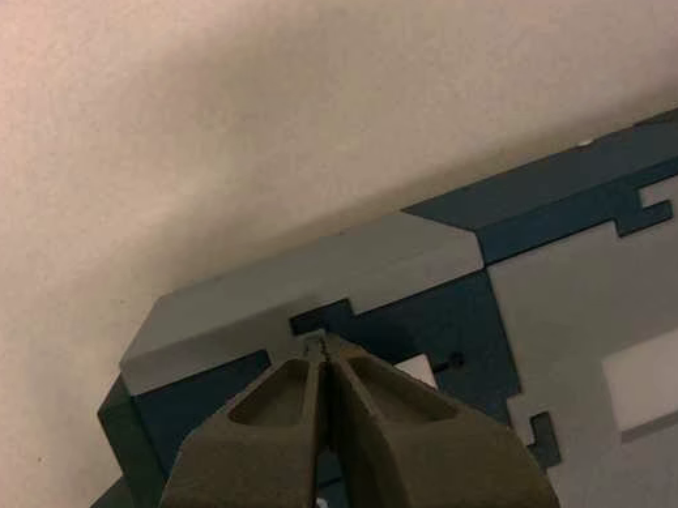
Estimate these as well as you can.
Which has the larger distance to the camera, point column 485, row 75 or point column 430, row 274?
(A) point column 430, row 274 (B) point column 485, row 75
Answer:
(B)
depth from camera for point column 4, row 12
(A) 198 mm (B) 108 mm (C) 59 mm (D) 364 mm
Answer:
(A)
Order point column 89, row 205 and point column 537, row 434 by distance to the camera: which is closest?
(A) point column 89, row 205 (B) point column 537, row 434
Answer:
(B)
What is the depth value of point column 600, row 303?
(A) 160 mm (B) 340 mm (C) 725 mm (D) 1545 mm
Answer:
(A)
Depth to point column 656, row 311, please.
(A) 163 mm (B) 266 mm (C) 432 mm
Answer:
(A)
How far is point column 4, row 12 away from point column 537, row 434?
(A) 23 mm (B) 107 mm (C) 229 mm (D) 50 mm
Answer:
(C)
